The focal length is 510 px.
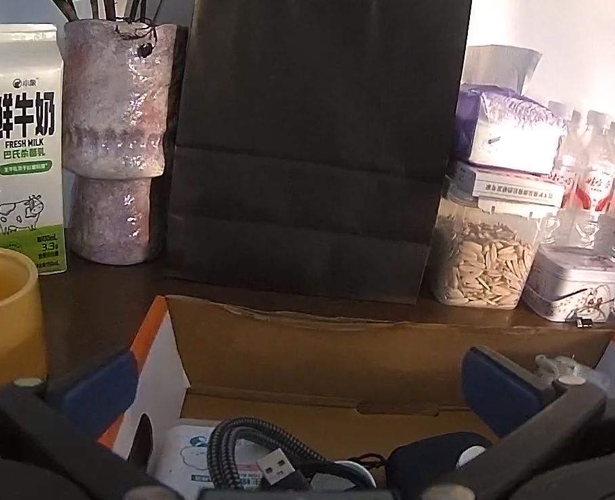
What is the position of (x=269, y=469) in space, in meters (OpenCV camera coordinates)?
(-0.015, 0.090, 0.195)

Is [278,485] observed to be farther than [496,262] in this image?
No

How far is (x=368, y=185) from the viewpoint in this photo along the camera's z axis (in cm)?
46.9

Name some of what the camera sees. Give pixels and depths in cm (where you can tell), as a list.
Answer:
- milk carton [25, 152]: 39.2 cm
- black paper bag [318, 125]: 45.2 cm
- seed jar [481, 255]: 49.0 cm
- braided USB cable [218, 455]
- dark pouch [434, 453]: 26.1 cm
- open cardboard box [372, 362]: 32.3 cm

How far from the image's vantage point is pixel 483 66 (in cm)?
48.7

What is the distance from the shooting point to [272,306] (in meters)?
0.470

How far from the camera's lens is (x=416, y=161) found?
1.505ft

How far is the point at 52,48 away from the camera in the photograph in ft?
1.276

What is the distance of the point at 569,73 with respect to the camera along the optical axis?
1.784 feet

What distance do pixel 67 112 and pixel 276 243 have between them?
0.236 m

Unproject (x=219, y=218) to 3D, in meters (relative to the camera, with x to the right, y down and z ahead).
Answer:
(-0.083, -0.030, 0.474)

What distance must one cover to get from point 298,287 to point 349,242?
6.7 cm

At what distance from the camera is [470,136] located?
43.6 cm

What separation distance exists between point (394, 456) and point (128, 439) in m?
0.144

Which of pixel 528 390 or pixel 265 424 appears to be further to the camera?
pixel 265 424

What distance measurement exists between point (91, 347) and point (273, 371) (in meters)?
0.144

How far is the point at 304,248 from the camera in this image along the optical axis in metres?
0.487

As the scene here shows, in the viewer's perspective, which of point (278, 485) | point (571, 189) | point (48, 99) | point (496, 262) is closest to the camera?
point (278, 485)
